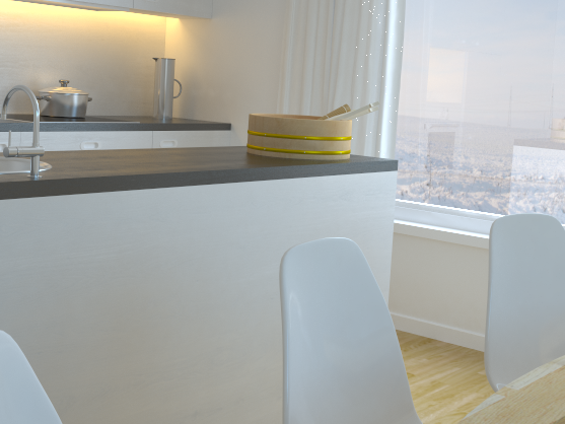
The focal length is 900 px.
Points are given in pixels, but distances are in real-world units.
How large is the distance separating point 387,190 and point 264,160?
1.82 feet

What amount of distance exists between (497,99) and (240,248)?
2.02 metres

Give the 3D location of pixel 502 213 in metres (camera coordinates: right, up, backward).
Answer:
(1.05, -0.01, -4.24)

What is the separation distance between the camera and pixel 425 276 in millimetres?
4433

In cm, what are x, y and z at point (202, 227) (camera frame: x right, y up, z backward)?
(-22, -4, -253)

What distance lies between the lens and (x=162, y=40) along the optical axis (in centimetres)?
548

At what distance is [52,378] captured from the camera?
7.25 feet

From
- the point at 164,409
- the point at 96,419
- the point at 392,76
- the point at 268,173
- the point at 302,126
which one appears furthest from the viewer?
the point at 392,76

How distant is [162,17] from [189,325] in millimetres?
3304

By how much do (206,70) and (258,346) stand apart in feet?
9.23

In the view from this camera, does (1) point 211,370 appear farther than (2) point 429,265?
No

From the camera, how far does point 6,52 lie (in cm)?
467

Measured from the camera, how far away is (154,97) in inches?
207

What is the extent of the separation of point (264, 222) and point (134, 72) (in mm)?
2866

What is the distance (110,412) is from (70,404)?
0.45 ft

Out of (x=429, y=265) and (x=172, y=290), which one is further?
(x=429, y=265)

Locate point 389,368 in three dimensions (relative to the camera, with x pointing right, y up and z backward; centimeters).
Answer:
(23, -33, -192)

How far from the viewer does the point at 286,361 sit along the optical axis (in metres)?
1.66

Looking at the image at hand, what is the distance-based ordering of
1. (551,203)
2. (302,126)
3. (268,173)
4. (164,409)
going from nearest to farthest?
(164,409)
(268,173)
(302,126)
(551,203)

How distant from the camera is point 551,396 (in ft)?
4.84

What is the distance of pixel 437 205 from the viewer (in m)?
4.46

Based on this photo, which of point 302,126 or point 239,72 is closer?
point 302,126

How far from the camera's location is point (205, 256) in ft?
8.40
